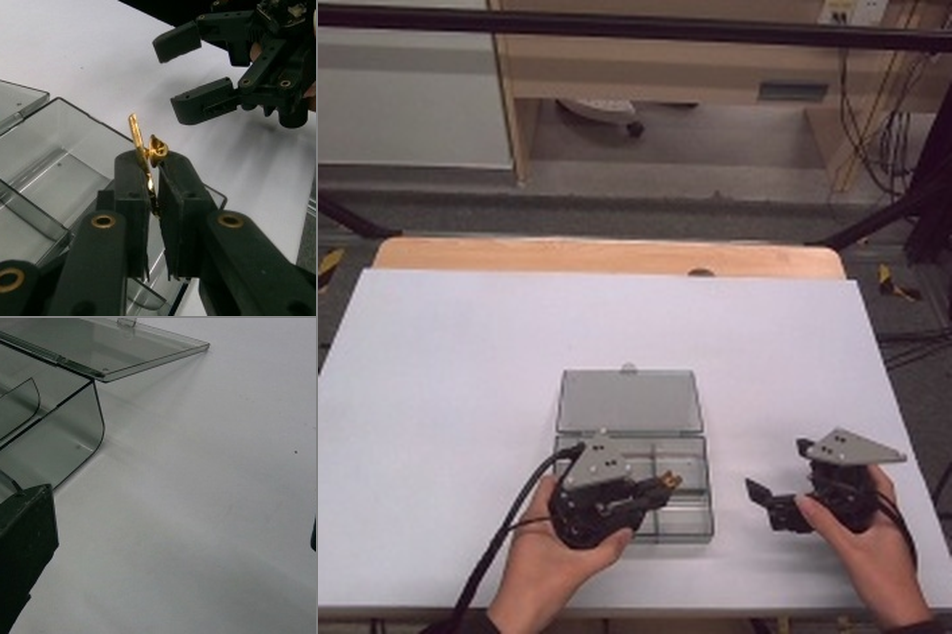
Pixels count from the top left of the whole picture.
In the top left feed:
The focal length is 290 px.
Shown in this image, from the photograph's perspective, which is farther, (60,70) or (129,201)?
(60,70)

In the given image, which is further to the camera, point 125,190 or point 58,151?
point 58,151

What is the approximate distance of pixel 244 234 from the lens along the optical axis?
0.069 metres

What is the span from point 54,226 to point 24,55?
0.201 m

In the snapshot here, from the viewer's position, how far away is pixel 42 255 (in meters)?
0.155

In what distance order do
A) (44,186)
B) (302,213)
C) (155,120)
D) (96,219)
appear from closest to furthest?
(96,219) → (44,186) → (302,213) → (155,120)

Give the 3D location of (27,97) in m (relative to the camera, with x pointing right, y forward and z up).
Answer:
(-0.112, 0.237, 0.052)

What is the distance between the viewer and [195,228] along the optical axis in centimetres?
8.0

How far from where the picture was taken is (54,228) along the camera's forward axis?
15.1 cm

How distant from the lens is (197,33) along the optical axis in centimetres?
26.1

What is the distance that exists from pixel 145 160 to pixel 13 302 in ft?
0.214

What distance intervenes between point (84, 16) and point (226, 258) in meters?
0.376

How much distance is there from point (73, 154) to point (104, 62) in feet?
0.451

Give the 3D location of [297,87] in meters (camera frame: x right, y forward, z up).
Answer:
(0.083, 0.188, 0.042)

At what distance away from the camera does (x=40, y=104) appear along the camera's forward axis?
0.567 feet

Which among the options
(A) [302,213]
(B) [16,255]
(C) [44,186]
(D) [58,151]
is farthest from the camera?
(A) [302,213]

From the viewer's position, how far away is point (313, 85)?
221mm

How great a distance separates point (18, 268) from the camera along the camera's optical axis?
5.7 cm

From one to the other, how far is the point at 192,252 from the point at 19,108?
20.1 centimetres

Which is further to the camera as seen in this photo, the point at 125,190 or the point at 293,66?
the point at 293,66

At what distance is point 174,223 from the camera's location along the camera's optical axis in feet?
0.274

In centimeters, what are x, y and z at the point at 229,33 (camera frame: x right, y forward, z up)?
(5.8, 25.2, 10.4)

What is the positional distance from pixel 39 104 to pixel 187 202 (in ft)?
0.432
